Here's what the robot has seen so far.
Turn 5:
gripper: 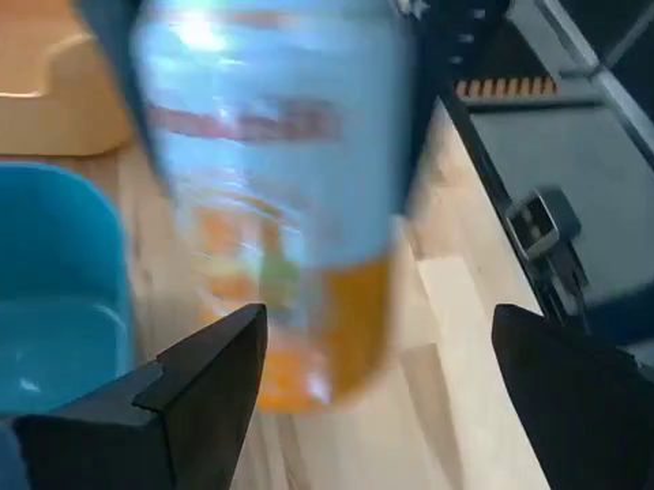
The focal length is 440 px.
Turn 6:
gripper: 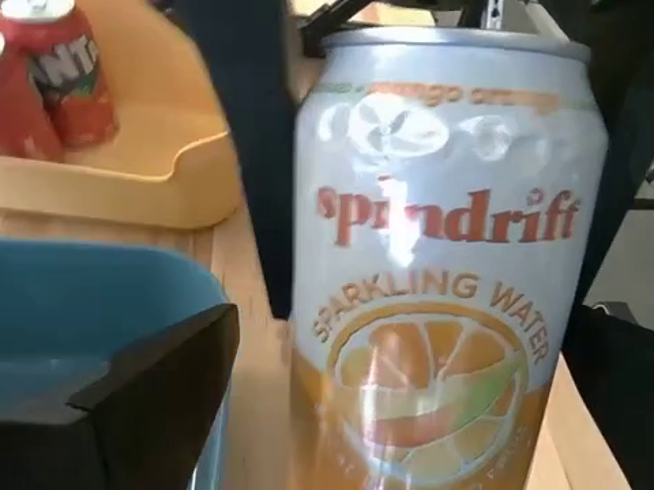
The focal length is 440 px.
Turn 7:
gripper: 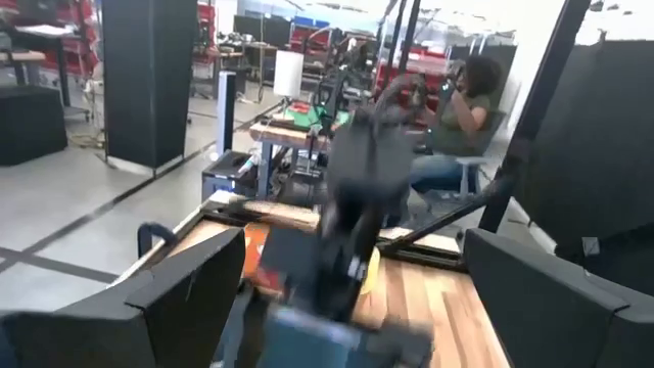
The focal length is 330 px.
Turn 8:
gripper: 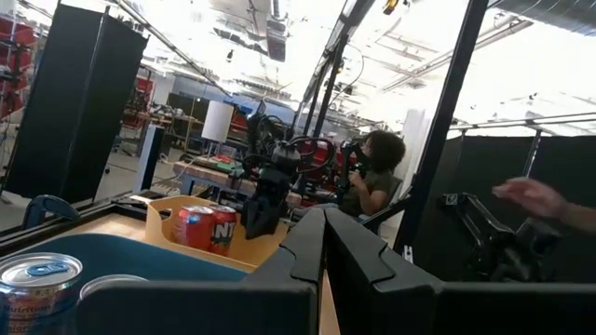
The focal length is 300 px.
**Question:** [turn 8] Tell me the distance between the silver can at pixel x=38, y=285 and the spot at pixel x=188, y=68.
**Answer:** 506.8cm

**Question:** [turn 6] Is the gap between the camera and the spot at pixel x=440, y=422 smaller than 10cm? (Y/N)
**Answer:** Y

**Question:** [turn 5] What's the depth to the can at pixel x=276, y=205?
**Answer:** 10.9cm

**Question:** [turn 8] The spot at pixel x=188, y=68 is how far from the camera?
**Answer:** 472.8cm

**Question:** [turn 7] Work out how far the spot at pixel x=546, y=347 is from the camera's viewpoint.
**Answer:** 7.3cm

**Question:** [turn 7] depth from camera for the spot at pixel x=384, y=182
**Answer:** 24.0cm

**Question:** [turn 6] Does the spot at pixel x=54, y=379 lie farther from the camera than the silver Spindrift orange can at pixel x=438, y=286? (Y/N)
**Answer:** Y

